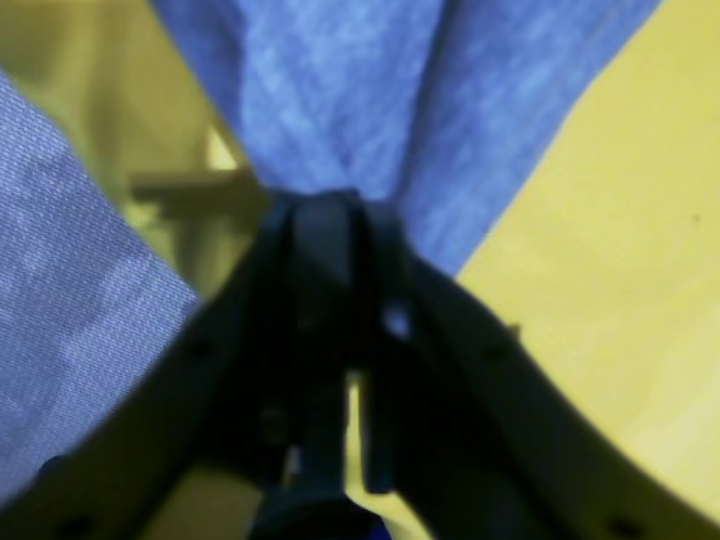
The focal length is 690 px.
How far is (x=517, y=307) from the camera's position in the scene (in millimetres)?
185

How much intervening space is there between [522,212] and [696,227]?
0.054 m

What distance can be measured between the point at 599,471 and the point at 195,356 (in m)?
0.046

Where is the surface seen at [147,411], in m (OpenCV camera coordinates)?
(-0.022, 0.015, 0.071)

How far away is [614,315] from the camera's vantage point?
0.646 ft

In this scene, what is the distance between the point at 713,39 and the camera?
0.159 metres

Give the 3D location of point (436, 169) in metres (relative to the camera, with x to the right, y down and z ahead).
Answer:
(0.014, -0.019, 0.130)

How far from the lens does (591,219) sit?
17.6cm

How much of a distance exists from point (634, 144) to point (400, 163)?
7.1cm

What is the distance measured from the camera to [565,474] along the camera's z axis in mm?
63

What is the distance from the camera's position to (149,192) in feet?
0.436

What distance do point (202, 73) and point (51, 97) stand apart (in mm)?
31

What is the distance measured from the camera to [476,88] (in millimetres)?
126

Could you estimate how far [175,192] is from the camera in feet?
0.436

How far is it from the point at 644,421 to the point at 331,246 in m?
0.170

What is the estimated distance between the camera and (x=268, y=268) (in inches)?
3.76

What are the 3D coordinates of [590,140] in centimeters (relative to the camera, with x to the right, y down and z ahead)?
(5.4, -3.0, 16.4)
